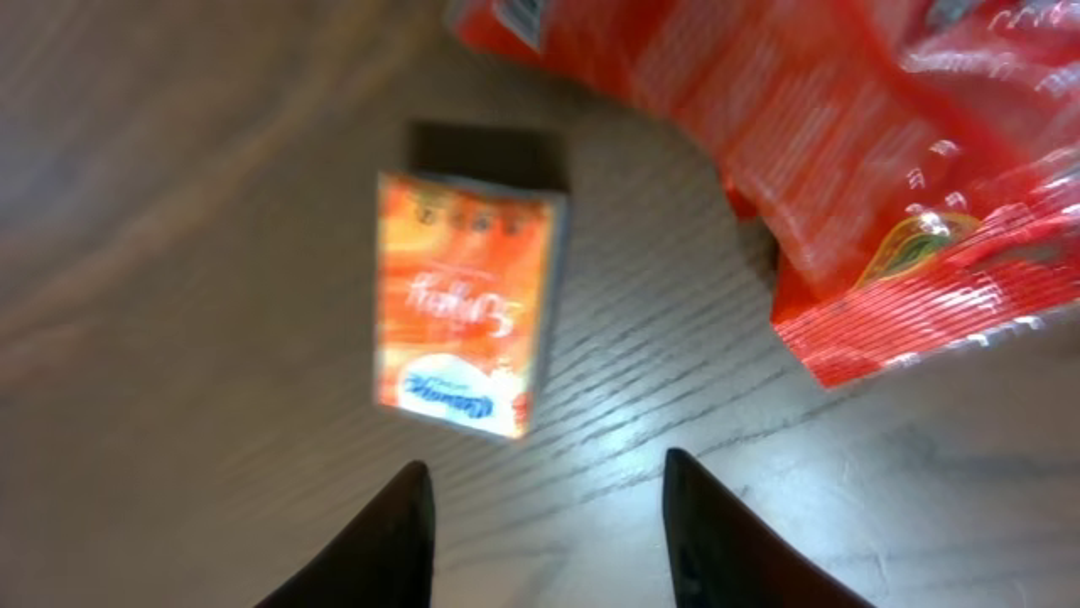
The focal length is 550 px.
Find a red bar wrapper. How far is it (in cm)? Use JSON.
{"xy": [880, 112], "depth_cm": 10.6}
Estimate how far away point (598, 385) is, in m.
0.188
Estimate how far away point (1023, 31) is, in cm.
9.8
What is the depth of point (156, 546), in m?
0.262
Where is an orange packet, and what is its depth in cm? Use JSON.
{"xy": [466, 230], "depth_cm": 15.2}
